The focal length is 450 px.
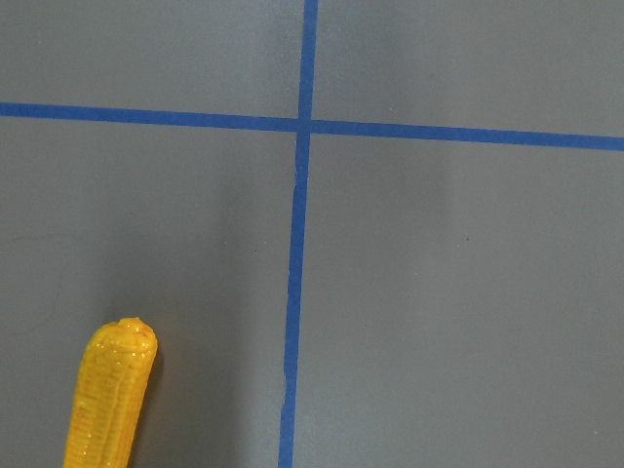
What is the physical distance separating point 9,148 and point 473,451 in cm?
41.2

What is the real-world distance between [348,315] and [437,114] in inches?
6.59

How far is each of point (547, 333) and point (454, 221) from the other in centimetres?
11.2

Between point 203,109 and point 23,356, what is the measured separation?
0.734 ft

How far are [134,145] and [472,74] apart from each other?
10.32 inches

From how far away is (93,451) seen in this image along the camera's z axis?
11.88 inches

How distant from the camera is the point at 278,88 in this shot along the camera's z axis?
33.9 cm

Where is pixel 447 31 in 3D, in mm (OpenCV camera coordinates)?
(104, -155, 346)

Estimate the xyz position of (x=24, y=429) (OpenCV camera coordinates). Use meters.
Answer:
(-0.210, 0.144, 0.327)

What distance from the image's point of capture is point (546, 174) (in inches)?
13.66

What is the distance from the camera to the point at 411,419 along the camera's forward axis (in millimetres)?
337

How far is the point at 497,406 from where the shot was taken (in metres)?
0.341

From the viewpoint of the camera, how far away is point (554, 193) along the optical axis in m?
0.347

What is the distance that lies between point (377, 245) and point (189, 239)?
141 mm

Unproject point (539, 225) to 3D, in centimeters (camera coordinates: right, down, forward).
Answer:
(17.5, -0.5, 34.6)

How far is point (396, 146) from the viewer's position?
1.122 feet

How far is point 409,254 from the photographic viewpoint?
13.40 inches

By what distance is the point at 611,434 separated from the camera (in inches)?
13.53
